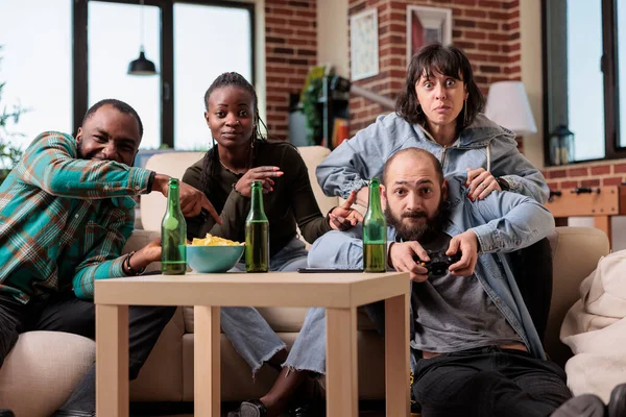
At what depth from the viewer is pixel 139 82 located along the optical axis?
6.50 meters

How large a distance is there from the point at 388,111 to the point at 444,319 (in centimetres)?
375

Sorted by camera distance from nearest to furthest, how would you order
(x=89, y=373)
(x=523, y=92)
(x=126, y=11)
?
(x=89, y=373) < (x=523, y=92) < (x=126, y=11)

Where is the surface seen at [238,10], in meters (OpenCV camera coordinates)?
(-0.62, -1.65, 6.79)

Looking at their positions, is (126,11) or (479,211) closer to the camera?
(479,211)

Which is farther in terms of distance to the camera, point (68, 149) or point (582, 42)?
point (582, 42)

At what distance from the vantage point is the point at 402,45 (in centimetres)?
544

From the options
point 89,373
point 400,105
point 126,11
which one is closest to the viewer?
point 89,373

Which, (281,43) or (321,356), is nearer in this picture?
(321,356)

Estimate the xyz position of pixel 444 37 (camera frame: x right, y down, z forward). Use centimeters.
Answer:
(90, -117, 555)

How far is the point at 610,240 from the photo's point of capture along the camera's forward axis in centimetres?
464

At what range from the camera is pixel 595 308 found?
2039 mm

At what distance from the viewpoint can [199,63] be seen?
668 centimetres

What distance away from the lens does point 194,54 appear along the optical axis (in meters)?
6.67

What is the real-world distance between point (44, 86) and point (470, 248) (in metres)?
5.13

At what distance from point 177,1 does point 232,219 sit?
4.74 meters

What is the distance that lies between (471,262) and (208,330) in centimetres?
62

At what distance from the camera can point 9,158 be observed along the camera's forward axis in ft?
14.9

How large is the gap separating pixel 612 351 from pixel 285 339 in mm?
902

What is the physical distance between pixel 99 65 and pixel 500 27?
3.08 metres

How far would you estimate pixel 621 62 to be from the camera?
16.7 feet

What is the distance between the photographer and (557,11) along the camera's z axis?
5613 mm

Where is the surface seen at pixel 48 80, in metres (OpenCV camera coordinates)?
(-2.04, -0.99, 6.27)
